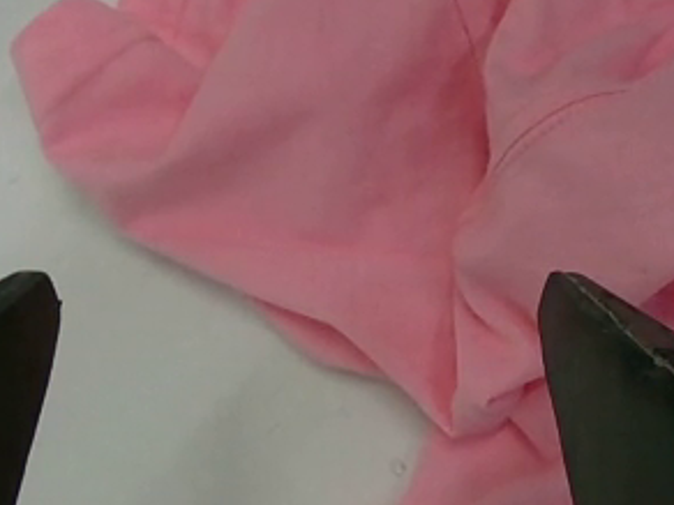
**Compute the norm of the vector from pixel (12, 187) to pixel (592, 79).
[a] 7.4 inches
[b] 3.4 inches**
a

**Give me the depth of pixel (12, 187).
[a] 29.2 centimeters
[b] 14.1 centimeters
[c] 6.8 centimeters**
a

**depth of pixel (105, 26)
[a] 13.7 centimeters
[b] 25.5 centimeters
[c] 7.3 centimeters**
b

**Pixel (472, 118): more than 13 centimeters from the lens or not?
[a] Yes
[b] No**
a

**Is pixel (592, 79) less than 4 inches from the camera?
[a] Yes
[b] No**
b

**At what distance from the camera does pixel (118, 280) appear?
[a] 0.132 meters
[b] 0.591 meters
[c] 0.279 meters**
c

